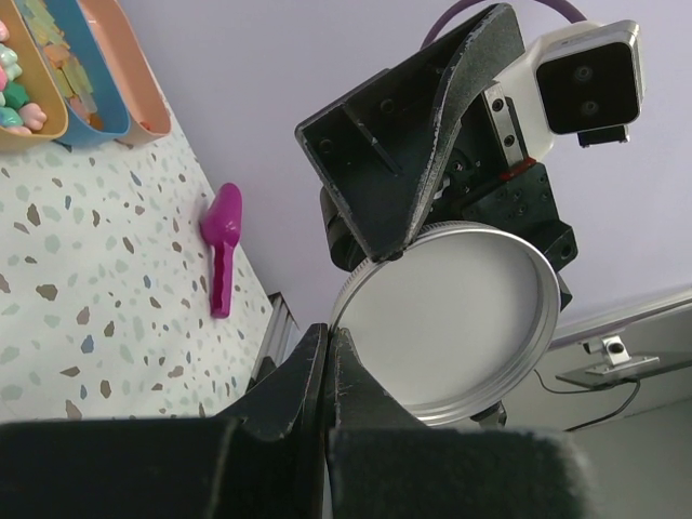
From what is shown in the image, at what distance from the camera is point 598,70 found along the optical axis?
0.195 meters

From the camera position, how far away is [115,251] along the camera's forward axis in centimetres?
44.3

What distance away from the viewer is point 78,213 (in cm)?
41.1

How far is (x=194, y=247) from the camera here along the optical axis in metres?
0.613

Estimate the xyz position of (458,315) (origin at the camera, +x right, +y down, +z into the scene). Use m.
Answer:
(0.039, 0.019, 0.155)

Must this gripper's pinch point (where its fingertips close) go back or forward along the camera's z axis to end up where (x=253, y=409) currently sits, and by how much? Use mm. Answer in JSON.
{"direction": "back", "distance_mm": 73}

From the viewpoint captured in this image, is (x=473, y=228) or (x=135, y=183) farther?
(x=135, y=183)

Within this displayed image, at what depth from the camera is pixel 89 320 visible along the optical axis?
38.0 centimetres

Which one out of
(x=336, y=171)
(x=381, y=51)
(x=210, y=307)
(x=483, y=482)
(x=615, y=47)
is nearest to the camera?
(x=483, y=482)

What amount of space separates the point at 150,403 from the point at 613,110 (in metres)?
0.451

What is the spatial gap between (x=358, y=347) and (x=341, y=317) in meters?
0.019

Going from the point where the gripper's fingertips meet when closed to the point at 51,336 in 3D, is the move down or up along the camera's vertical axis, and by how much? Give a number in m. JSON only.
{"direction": "down", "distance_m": 0.035}

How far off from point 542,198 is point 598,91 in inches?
2.22

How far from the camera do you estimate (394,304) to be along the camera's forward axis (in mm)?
148

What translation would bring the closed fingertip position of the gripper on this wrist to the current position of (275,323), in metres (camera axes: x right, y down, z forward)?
(-0.141, 0.093, 0.663)

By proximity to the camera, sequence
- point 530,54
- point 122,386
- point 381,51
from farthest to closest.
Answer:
point 381,51
point 122,386
point 530,54

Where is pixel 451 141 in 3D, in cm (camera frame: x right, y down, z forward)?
(3.5, -4.4, 15.2)

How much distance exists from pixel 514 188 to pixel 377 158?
9.8cm

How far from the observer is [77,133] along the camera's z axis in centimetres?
40.3

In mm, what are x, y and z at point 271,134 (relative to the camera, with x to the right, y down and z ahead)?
(-146, -231, 757)

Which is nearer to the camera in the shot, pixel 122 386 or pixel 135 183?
pixel 122 386

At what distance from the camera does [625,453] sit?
1479 mm

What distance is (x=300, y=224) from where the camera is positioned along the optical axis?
824mm

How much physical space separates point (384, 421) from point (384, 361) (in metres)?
0.128

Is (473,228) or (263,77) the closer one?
(473,228)

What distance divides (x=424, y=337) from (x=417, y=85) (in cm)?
10.2

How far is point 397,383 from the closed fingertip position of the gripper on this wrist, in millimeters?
37
